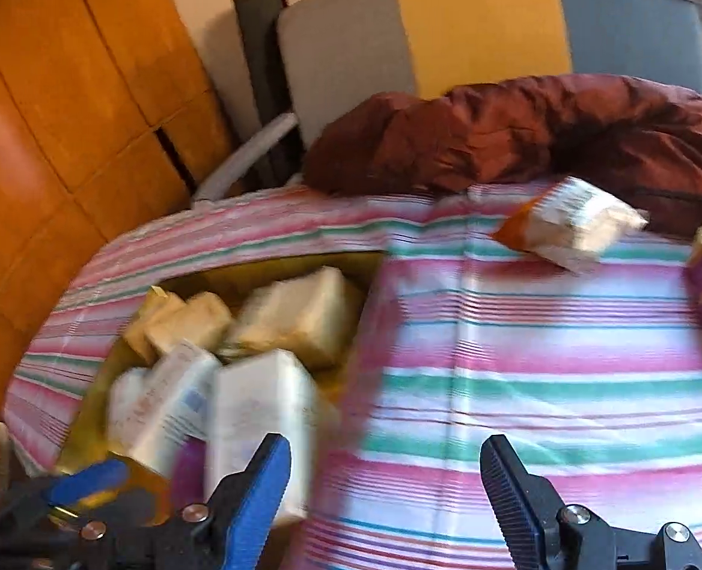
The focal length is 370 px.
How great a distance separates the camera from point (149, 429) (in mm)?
213

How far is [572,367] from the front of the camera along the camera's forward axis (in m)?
0.203

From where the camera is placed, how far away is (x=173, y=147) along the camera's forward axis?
3.788 feet

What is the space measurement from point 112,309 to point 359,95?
779 mm

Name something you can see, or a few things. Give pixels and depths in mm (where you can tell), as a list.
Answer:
- orange wardrobe (26, 102)
- dark red jacket (567, 132): 324 mm
- striped cloth (567, 402): 187 mm
- tray (86, 438): 264 mm

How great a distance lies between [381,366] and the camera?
248 millimetres

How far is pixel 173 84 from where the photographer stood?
3.654 feet

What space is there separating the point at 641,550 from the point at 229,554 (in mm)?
95

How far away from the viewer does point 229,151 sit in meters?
1.396

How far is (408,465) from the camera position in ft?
0.625

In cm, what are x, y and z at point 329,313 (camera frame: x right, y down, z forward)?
(-1.5, 2.0, 25.3)

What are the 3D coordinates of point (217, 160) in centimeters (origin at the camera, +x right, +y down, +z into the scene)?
(-53.0, -50.8, 134.6)

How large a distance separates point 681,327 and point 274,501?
28.8 centimetres

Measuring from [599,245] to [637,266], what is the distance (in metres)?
0.066

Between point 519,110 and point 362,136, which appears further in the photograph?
point 362,136

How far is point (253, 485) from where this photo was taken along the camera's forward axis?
0.085 meters

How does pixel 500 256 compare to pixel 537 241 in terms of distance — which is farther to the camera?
pixel 500 256
